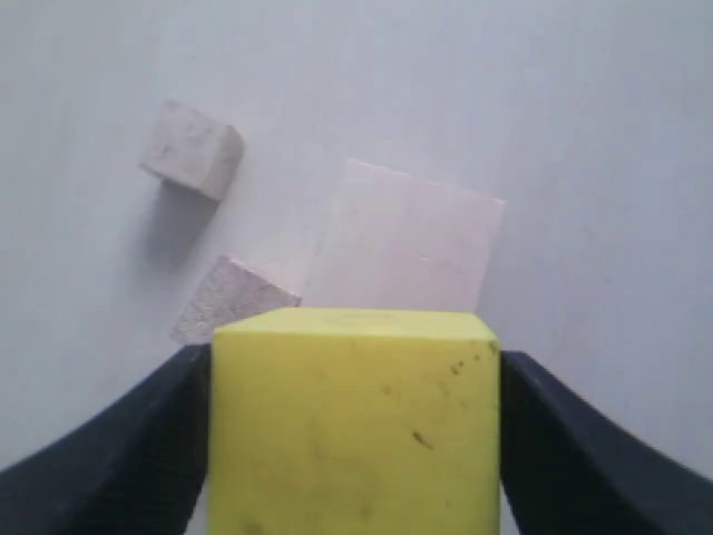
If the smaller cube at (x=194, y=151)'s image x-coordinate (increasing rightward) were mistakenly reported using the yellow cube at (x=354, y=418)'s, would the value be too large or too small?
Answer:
Too large
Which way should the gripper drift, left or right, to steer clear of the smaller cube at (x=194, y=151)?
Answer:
Right
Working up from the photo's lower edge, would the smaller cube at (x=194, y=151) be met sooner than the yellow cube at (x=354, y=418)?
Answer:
No
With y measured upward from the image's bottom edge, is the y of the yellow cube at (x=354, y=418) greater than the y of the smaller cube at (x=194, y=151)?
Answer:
No
